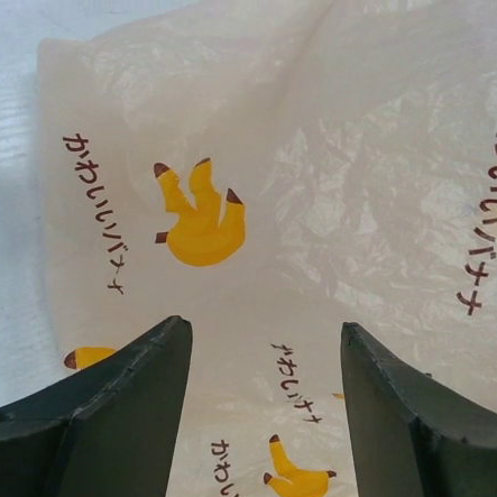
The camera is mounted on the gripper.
(1) Does the hand's line of travel pass the yellow banana seen at (204, 238) at a distance of 0.77 inches or less? Answer yes or no.
Solution: No.
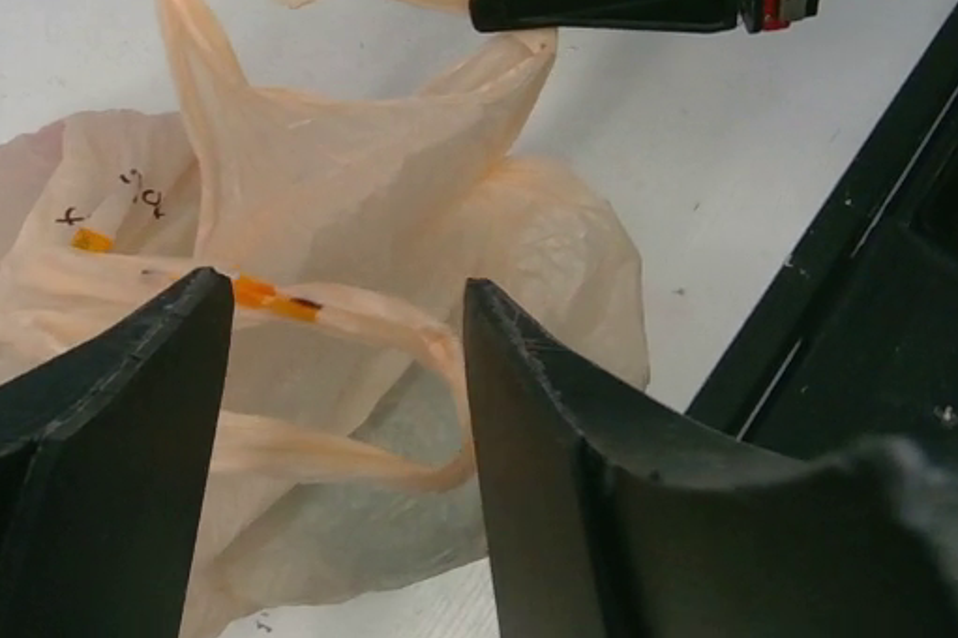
(2) Does the hand's line of travel pass the plastic bag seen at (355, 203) at a distance of 1 inch or less? Answer yes or no.
Solution: No.
